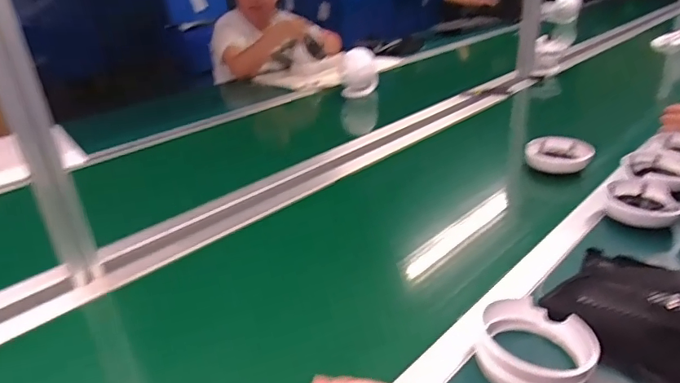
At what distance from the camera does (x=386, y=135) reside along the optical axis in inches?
51.37

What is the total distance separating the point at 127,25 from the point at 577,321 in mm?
2426

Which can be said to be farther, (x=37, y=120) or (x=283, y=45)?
(x=283, y=45)

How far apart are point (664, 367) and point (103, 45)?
2469mm

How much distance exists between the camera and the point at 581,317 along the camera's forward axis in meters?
0.525

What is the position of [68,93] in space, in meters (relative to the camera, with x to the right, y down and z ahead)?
(-1.280, -0.463, 2.246)

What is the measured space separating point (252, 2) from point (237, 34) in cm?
13.8

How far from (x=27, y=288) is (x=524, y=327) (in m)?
0.717

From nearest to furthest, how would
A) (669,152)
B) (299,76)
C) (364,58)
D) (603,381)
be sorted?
(603,381) < (669,152) < (364,58) < (299,76)

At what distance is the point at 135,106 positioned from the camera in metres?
2.468

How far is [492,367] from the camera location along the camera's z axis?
501 millimetres

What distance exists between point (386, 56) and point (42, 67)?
60.60 inches

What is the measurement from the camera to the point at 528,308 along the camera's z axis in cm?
56.2

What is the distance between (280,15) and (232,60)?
264 millimetres

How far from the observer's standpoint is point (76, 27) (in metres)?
2.165

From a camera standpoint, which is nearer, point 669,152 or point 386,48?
point 669,152

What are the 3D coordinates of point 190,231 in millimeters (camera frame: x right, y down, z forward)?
(-267, 71, 851)

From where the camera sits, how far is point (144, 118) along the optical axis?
251.2 cm

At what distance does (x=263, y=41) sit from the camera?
6.215 ft

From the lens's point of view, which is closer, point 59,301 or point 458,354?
point 458,354

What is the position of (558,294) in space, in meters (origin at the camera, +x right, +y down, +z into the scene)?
(0.259, 0.122, 0.564)

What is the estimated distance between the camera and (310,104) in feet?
6.651

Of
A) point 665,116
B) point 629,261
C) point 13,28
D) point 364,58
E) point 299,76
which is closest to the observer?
point 13,28
